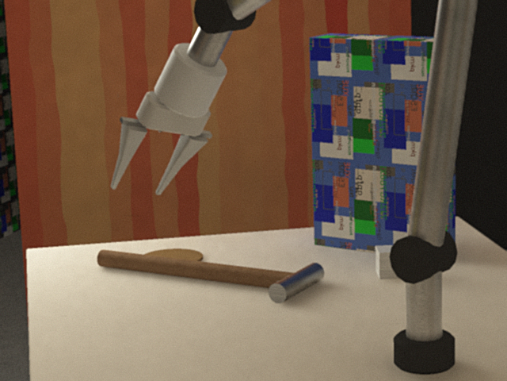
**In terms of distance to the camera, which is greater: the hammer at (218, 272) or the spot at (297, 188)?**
The spot at (297, 188)

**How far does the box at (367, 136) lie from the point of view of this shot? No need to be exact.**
195 centimetres

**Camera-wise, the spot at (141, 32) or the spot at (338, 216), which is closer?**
The spot at (338, 216)

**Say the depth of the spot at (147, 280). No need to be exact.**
189 centimetres

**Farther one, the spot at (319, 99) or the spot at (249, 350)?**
The spot at (319, 99)

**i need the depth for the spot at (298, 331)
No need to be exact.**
165 centimetres

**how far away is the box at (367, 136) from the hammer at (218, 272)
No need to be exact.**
30 centimetres

